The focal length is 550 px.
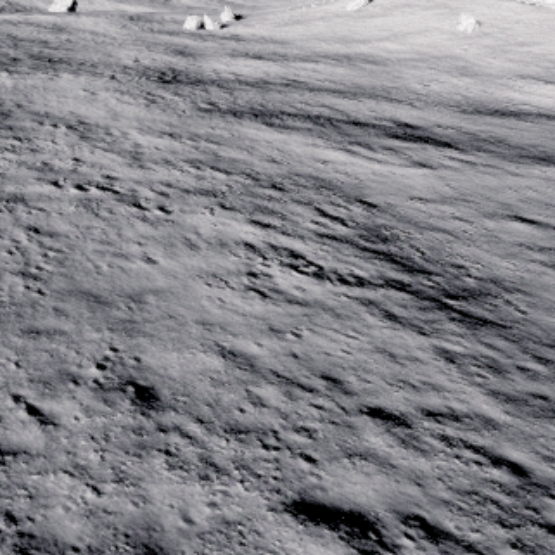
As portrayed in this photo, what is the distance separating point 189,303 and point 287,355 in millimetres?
3343

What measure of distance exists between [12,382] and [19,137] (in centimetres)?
2148

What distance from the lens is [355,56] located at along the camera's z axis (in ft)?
255

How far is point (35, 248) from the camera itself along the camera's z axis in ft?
55.2

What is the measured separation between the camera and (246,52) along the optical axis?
2983 inches

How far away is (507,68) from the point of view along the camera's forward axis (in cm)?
7206

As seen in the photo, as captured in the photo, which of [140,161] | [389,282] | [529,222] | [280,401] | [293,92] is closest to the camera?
[280,401]

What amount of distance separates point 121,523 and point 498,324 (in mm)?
11499

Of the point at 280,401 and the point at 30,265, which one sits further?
the point at 30,265

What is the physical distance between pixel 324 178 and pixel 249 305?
44.1 ft

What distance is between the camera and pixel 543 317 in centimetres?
1616

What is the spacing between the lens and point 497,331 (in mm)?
15127

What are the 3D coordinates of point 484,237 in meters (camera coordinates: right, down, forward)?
(7.76, -1.38, 21.73)

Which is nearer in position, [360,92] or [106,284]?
[106,284]

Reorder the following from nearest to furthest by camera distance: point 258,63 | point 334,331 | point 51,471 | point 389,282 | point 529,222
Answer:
1. point 51,471
2. point 334,331
3. point 389,282
4. point 529,222
5. point 258,63

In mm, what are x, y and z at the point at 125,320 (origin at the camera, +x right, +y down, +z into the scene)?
(-3826, 1117, 13546)

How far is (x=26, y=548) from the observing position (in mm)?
7412

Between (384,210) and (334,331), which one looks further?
(384,210)

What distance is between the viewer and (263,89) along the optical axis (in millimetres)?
51672

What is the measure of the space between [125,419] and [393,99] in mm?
48244

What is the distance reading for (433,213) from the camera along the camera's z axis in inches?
937

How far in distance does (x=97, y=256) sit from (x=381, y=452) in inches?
419

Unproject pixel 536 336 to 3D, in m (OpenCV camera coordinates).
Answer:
(6.84, 1.64, 15.09)
